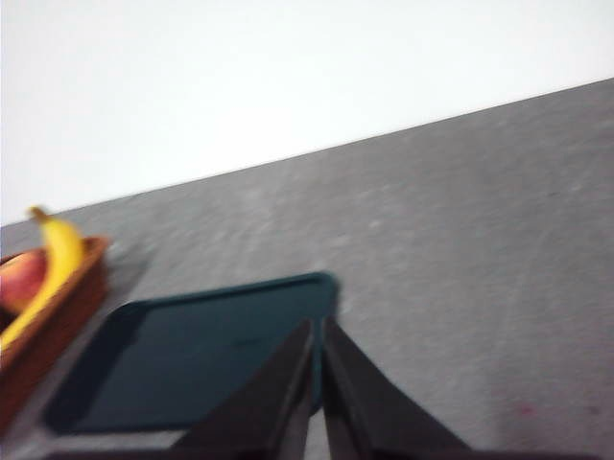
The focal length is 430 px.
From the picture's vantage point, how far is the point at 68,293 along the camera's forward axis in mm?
464

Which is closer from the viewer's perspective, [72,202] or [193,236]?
[193,236]

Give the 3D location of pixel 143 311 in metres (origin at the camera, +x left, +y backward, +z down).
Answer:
(0.192, -0.487, 0.094)

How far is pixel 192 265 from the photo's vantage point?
0.544 m

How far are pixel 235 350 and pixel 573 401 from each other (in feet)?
0.854

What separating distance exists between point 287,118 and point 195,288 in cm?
35.5

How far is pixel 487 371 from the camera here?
0.986 ft

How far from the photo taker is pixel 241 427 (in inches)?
2.82

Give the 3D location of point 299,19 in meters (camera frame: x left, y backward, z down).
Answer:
(0.022, -0.643, -0.310)

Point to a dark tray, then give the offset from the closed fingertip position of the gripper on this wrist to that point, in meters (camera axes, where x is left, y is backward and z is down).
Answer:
[181, 354], offset (0.126, -0.284, 0.088)

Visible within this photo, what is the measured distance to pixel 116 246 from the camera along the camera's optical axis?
66.2 centimetres

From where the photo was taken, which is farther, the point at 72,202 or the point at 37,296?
the point at 72,202

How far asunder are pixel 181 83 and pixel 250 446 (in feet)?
2.405

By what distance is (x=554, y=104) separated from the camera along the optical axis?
2.048ft

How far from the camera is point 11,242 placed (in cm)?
81.9

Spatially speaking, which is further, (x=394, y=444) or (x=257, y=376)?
(x=257, y=376)

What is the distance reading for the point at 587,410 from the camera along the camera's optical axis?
25.8 centimetres

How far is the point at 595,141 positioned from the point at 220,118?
0.548 m
